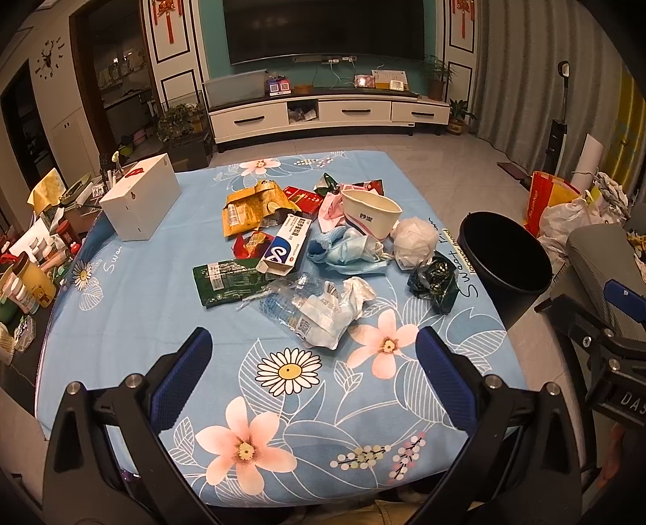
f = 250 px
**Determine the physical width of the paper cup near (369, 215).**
8.2 cm

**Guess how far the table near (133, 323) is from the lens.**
30.7 cm

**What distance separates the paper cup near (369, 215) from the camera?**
33.0 cm

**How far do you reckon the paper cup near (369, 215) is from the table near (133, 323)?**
39.4 cm

